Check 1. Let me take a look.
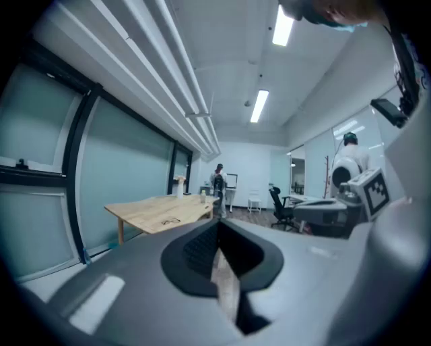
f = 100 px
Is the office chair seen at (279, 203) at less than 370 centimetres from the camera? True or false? true
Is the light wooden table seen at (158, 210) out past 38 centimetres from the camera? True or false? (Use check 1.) true
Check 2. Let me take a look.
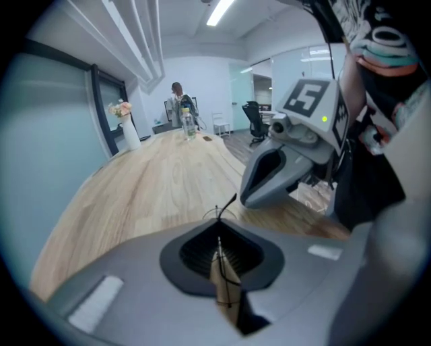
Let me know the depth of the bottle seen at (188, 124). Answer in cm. 53 centimetres
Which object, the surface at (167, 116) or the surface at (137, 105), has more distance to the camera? the surface at (167, 116)
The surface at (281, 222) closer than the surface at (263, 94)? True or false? true
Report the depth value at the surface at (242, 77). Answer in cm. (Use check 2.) 271 centimetres
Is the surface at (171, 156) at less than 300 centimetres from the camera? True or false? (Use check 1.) true
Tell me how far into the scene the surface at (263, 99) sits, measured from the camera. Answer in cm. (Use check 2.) 326 centimetres
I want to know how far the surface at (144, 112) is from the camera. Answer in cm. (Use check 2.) 157 centimetres
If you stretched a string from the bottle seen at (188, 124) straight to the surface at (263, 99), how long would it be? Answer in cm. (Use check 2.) 415 centimetres
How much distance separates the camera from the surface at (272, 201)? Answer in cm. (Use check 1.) 357 centimetres
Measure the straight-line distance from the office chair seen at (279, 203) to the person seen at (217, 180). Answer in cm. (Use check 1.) 157 centimetres
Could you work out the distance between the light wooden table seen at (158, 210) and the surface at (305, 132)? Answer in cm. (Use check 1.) 415 centimetres
